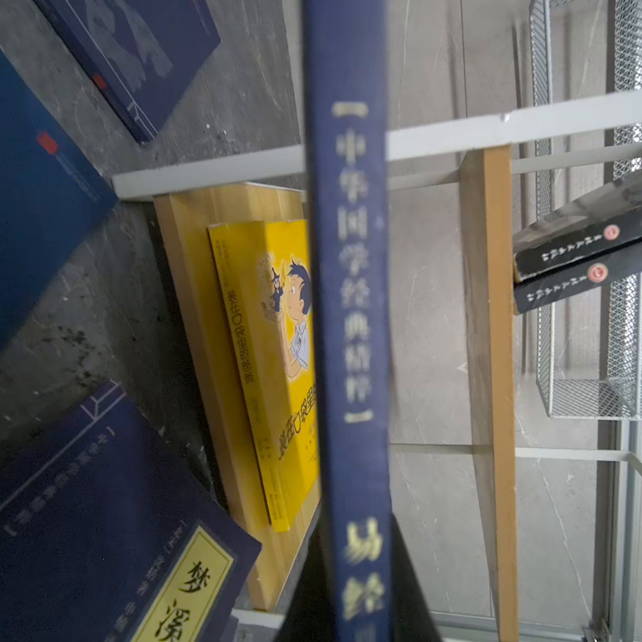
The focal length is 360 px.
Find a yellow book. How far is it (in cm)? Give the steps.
Location: (261, 252)
Edge pixels: (257, 222), (286, 530)
Size in pixels = sqrt((286 - 257)^2 + (530 - 222)^2) = 309 px
Physical size: about 21.1 cm
Depth = focal length * physical size / size in pixels = 360 * 21.1 / 309 = 24.6 cm
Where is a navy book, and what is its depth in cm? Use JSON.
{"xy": [93, 547], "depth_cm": 15.1}
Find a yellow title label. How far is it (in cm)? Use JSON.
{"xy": [175, 618], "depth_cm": 17.4}
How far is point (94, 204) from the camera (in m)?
0.174
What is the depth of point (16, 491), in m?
0.135
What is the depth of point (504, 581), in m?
0.217
